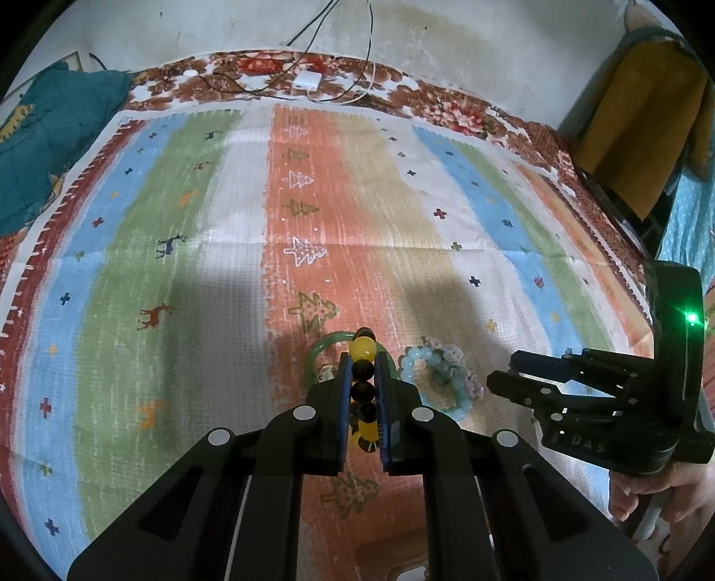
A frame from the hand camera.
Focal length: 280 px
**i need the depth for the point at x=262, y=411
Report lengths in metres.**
0.176 m

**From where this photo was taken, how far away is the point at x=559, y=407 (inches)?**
4.6 in

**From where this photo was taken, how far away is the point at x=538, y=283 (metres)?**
0.355 m

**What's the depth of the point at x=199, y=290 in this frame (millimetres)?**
213 mm

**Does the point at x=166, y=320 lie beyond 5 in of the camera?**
yes

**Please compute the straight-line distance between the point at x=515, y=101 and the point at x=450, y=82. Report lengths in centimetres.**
32.9 cm

